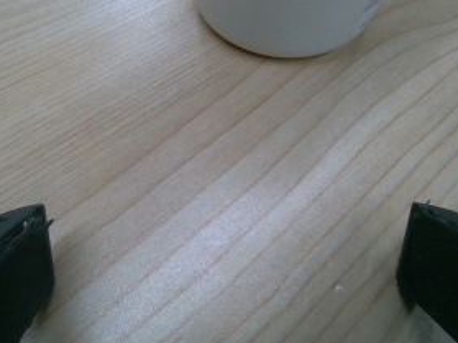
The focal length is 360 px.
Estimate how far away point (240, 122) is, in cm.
12.9
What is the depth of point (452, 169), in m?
0.122
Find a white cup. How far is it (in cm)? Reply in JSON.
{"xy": [278, 28], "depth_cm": 12.8}
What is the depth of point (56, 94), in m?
0.131
